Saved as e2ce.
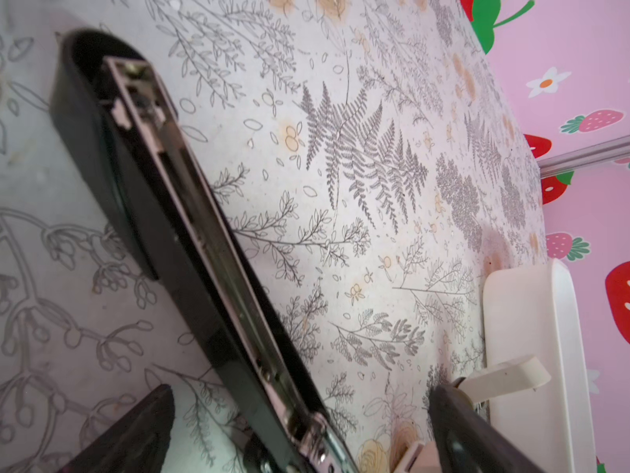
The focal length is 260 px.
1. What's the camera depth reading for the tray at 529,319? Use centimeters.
approximately 27 centimetres
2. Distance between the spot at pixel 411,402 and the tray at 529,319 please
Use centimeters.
approximately 16 centimetres
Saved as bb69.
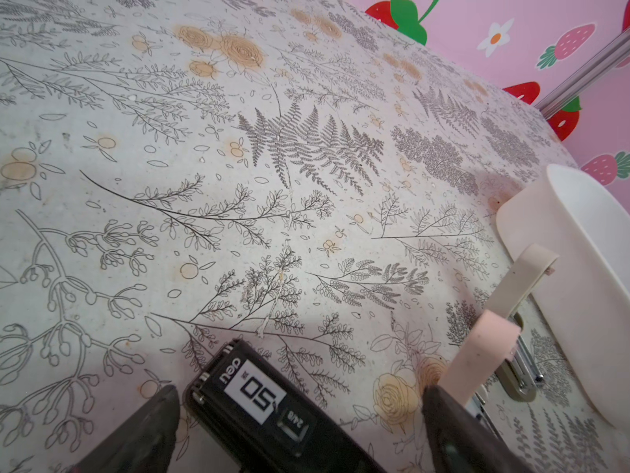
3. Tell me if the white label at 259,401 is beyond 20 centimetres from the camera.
no
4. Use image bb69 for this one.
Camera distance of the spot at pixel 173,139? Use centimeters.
approximately 18 centimetres
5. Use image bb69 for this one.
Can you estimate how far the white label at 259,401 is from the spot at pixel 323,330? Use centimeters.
approximately 7 centimetres
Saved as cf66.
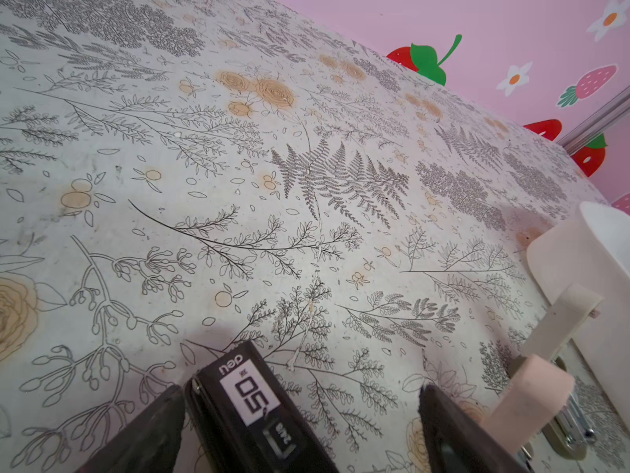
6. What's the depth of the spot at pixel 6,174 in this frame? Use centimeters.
approximately 13 centimetres
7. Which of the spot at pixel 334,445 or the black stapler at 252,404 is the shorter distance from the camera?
the black stapler at 252,404
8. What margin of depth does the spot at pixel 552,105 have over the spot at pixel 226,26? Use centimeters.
approximately 34 centimetres
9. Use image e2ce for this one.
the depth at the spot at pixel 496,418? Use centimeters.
approximately 28 centimetres
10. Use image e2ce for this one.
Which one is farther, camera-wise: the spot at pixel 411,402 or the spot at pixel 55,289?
the spot at pixel 411,402
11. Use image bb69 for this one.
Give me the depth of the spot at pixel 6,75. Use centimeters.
approximately 15 centimetres
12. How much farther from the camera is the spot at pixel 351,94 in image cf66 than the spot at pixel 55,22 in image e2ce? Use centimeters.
26 centimetres
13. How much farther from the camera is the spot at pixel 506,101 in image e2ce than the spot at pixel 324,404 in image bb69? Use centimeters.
40 centimetres
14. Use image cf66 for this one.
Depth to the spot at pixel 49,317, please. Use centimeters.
approximately 11 centimetres
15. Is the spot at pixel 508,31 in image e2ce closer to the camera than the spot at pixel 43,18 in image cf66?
no
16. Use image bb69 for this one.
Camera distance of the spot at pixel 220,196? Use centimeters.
approximately 17 centimetres
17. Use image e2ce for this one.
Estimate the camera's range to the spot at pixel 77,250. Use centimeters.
approximately 8 centimetres
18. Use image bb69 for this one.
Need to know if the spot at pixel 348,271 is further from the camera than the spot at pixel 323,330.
yes
